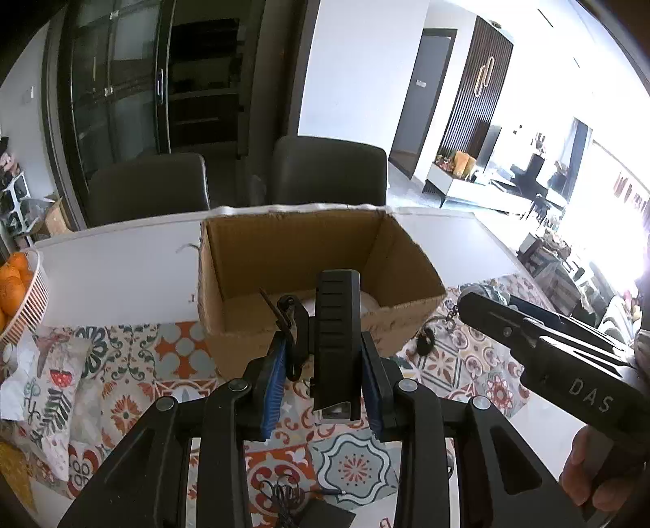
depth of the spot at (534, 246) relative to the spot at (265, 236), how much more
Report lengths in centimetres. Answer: 34.5cm
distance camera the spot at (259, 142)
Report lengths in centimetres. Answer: 136.5cm
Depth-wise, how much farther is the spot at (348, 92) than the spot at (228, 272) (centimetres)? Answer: 75.7cm
